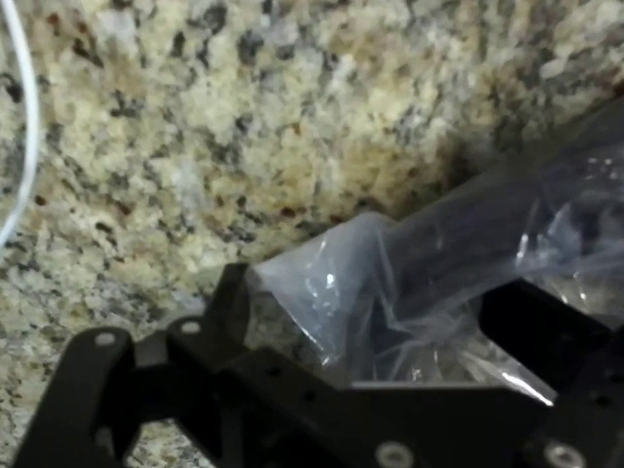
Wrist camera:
Prompt: I'm checking: the point at x=621, y=446 further than 5.1 centimeters from the camera? Answer yes or no.
Response: Yes

Prompt: Give the depth of the point at x=266, y=82 relative to the camera.
Response: 12.4 centimeters

Prompt: Give me the range from the camera to the point at x=507, y=134.
Response: 13.2 centimeters

Prompt: Find the distance between the point at x=266, y=82 and the point at x=621, y=446.
Response: 10.5 centimeters

Prompt: In this picture, how far from the camera is the point at x=119, y=263?
Response: 15.3 centimeters

Prompt: Between the point at x=507, y=134 and the point at x=119, y=263, what's the distance?
Response: 12.3 centimeters

Prompt: I'd like to know the distance between the point at x=333, y=88 and the point at x=130, y=214.
Response: 7.2 centimeters

